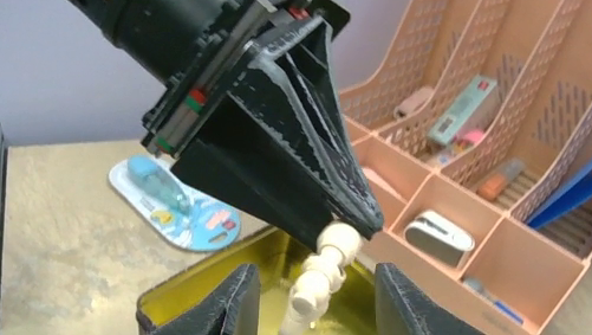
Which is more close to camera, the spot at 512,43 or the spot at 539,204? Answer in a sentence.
Between the spot at 512,43 and the spot at 539,204, the one closer to the camera is the spot at 539,204.
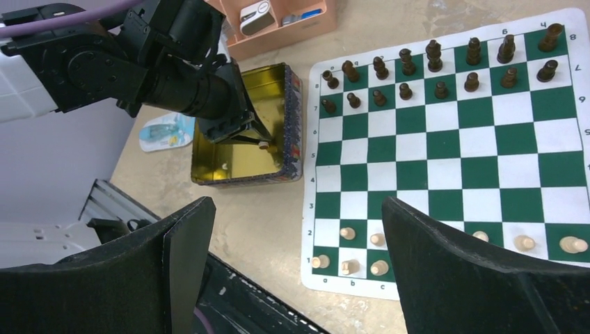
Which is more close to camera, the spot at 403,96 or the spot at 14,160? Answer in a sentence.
Between the spot at 403,96 and the spot at 14,160, the one closer to the camera is the spot at 403,96.
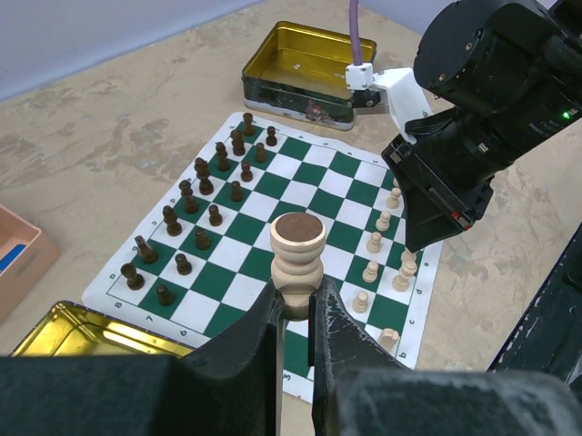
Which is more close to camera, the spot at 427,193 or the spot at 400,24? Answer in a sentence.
Between the spot at 427,193 and the spot at 400,24, the one closer to the camera is the spot at 427,193.
